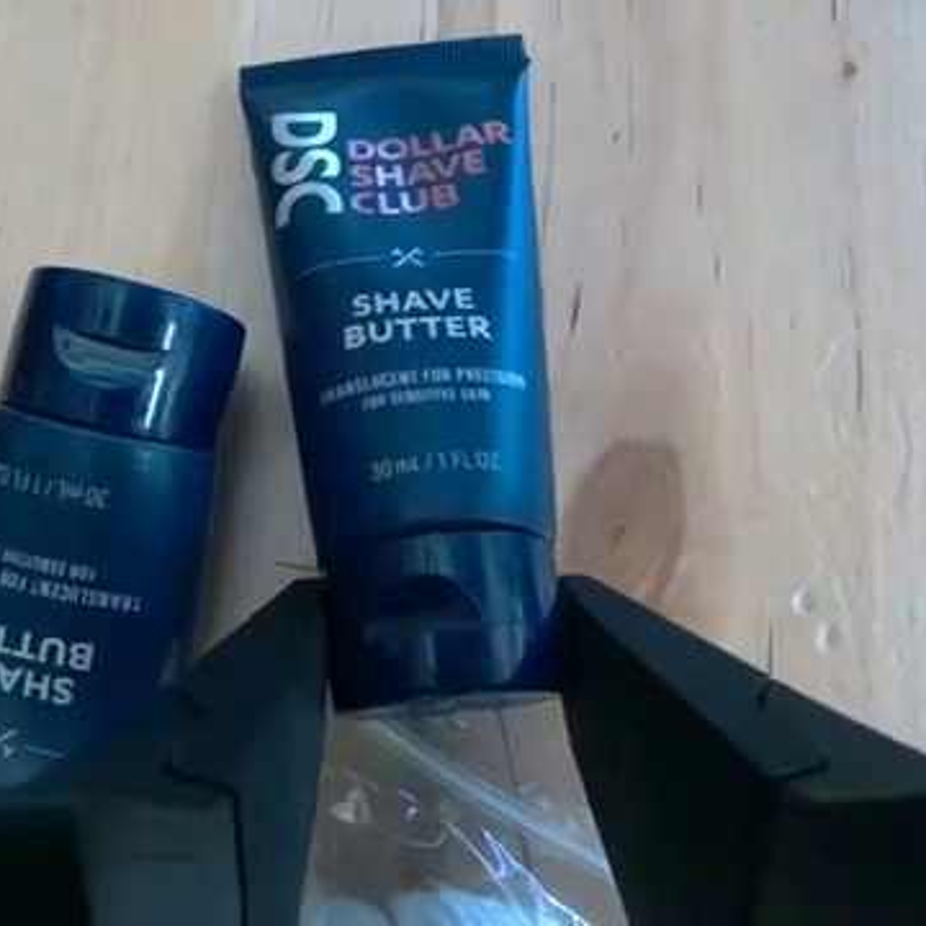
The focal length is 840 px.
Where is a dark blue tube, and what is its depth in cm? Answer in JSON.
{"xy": [389, 127], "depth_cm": 11.8}
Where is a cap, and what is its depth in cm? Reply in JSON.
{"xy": [127, 351], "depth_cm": 10.1}
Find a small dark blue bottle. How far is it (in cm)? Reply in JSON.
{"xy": [52, 644], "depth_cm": 10.0}
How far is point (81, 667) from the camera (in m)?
0.101
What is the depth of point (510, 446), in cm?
10.2
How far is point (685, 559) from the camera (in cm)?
12.0
